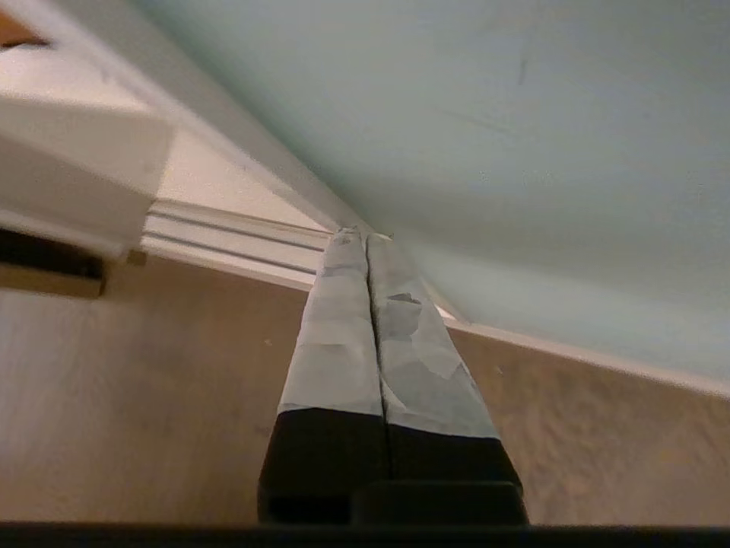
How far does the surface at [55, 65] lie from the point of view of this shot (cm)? 39.7 cm
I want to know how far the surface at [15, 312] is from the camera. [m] 1.054 m
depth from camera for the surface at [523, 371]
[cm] 80.9 cm
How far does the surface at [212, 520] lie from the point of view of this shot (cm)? 87.5 cm
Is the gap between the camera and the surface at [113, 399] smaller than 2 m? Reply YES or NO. YES
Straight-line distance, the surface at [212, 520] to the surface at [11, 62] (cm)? 79.6 cm
